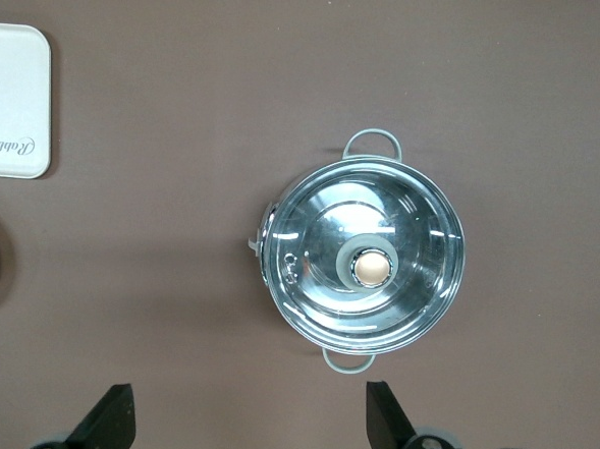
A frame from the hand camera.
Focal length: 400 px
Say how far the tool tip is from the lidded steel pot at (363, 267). Around 28.6 cm to the lidded steel pot.
